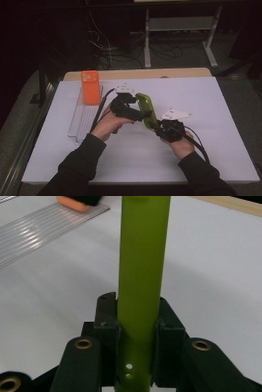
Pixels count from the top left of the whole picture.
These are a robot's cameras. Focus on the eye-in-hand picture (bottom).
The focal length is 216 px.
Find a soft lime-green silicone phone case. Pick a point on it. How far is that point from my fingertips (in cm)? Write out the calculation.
Where the fingertips would meet: at (126, 306), depth ≈ 11.2 cm
Soft lime-green silicone phone case: at (141, 274), depth ≈ 7.2 cm
Ahead = object depth - fingertip depth = 7.2 - 11.2 = -4.0 cm
Right of the fingertips ≈ 0.2 cm
Down from the fingertips ≈ -1.3 cm
Distance = √(ahead² + right² + down²) = √((-4.0)² + 0.2² + (-1.3)²) = 4.2 cm
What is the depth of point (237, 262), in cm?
24.8
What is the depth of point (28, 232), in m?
0.323
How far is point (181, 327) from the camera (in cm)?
7.3
